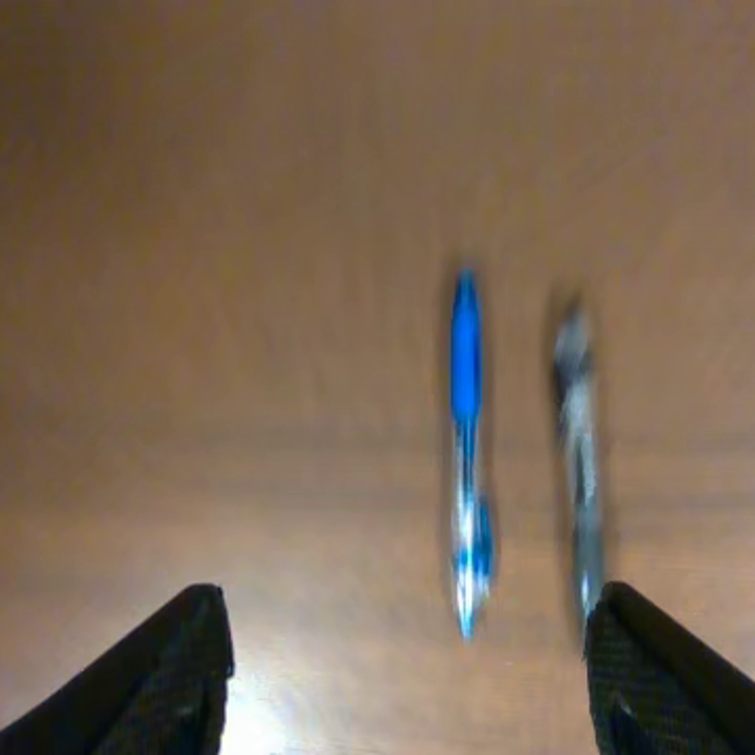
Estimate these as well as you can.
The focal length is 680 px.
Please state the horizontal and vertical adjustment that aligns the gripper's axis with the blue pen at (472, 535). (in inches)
Right: 0.8 inches, then down: 4.1 inches.
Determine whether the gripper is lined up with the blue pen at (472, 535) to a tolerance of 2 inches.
No.
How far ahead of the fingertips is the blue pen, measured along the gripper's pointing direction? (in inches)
5.8 inches.
